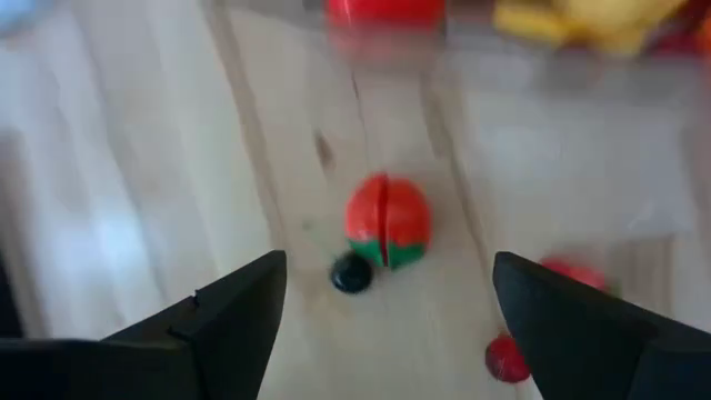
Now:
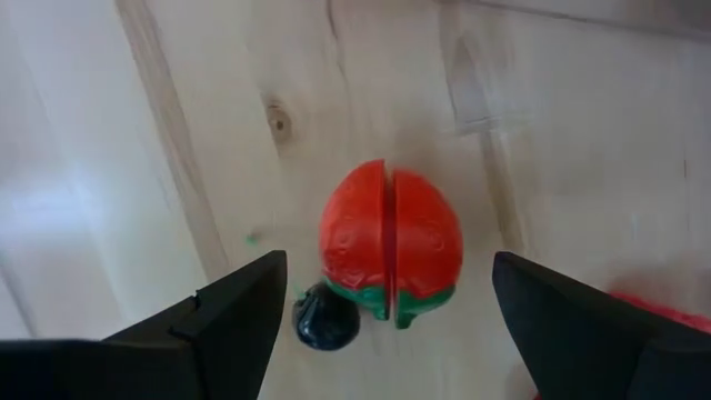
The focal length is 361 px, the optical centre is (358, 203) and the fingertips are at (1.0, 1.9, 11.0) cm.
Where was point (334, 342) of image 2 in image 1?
[357, 287]
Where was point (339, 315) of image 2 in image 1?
[359, 270]
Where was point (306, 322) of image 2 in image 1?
[338, 277]
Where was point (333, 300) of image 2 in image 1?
[354, 261]
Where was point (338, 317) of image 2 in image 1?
[358, 271]
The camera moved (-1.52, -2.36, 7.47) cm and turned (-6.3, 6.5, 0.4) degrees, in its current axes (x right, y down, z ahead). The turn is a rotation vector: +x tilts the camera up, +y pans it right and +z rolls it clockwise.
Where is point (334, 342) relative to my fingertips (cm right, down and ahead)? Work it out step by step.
Same point in image 1: (357, 287)
Lens distortion: small
Without the rotation = (357, 287) rotated by (6.3, -6.5, -0.4) degrees = (317, 247)
Shift in y = 247 - 342 = -95 px
Pixels from centre = 247 - 203 = 44 px
Depth = (focal length · move down - pixels from centre · move ahead) / shift = (361 · (-2.36) - 44 · 7.47) / (-95) = (-851.96 - 328.68) / (-95) = -1180.64 / (-95) = 12.4 cm
Right of the camera = (x - centre x) · depth / focal length = (334 - 358) · 12.4 / 361 = -0.8 cm
Down from the camera = (y - centre y) · depth / focal length = (342 - 203) · 12.4 / 361 = 4.8 cm
Offset = (right, down, depth) - fingertips = (-0.8, 4.8, 12.4) - (1.0, 1.9, 11.0) = (-1.8, 2.9, 1.4) cm
Between the fingers? no
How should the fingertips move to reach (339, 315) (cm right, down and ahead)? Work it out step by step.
Same point in image 1: (359, 270)
Lens distortion: small
Without the rotation = (359, 270) rotated by (6.3, -6.5, -0.4) degrees = (318, 230)
Shift in y = 230 - 315 = -85 px
Pixels from centre = 230 - 203 = 27 px
Depth = (focal length · move down - pixels from centre · move ahead) / shift = (361 · (-2.36) - 27 · 7.47) / (-85) = (-851.96 - 201.69) / (-85) = -1053.65 / (-85) = 12.4 cm
Right of the camera = (x - centre x) · depth / focal length = (339 - 358) · 12.4 / 361 = -0.7 cm
Down from the camera = (y - centre y) · depth / focal length = (315 - 203) · 12.4 / 361 = 3.8 cm
Offset = (right, down, depth) - fingertips = (-0.7, 3.8, 12.4) - (1.0, 1.9, 11.0) = (-1.7, 1.9, 1.4) cm
Between the fingers? no
